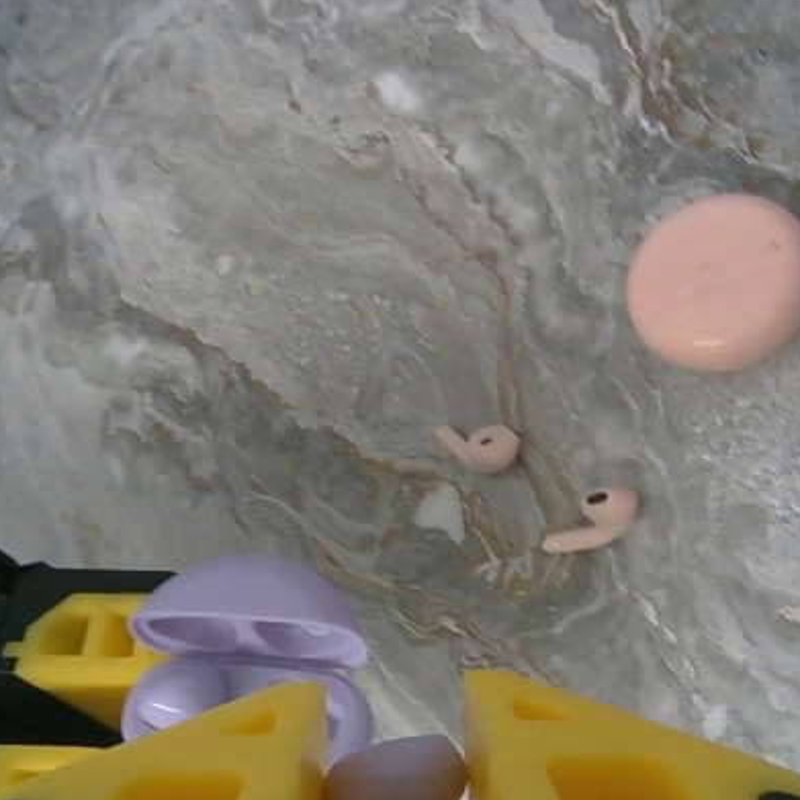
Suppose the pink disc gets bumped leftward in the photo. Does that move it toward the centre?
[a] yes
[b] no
a

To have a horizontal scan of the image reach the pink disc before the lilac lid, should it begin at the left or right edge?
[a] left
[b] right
b

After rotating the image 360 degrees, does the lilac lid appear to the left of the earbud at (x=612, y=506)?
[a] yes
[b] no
a

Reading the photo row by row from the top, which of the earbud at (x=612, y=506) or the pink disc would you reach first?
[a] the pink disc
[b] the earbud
a

